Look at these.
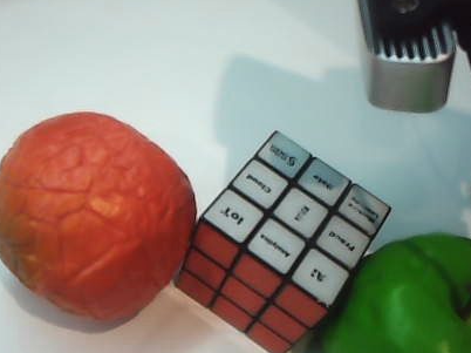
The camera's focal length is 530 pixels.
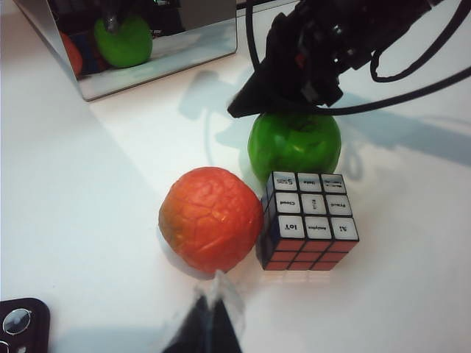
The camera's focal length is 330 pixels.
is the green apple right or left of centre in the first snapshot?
right
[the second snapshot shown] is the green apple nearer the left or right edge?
left
